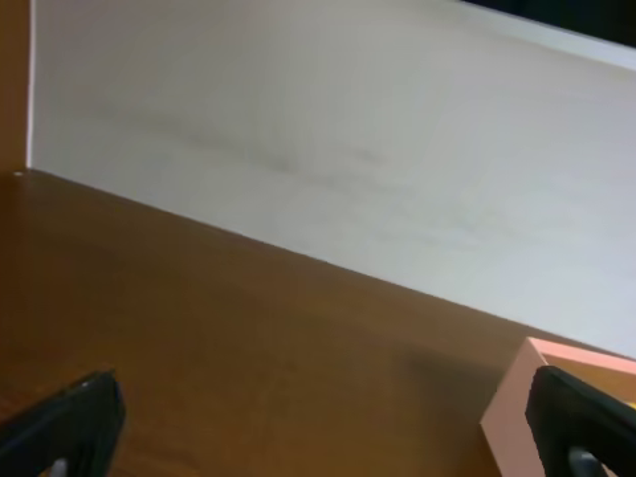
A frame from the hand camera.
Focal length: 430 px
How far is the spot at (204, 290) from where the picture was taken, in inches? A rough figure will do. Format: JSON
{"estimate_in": 20}
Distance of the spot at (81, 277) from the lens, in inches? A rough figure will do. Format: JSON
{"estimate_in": 18}
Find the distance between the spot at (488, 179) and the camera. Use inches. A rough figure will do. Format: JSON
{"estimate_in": 23}
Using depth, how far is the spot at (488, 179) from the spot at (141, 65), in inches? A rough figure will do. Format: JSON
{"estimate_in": 20}
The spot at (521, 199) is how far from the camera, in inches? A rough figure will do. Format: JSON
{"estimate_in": 23}
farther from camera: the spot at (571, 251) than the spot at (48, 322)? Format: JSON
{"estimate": true}
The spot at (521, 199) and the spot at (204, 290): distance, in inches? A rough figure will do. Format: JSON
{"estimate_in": 17}
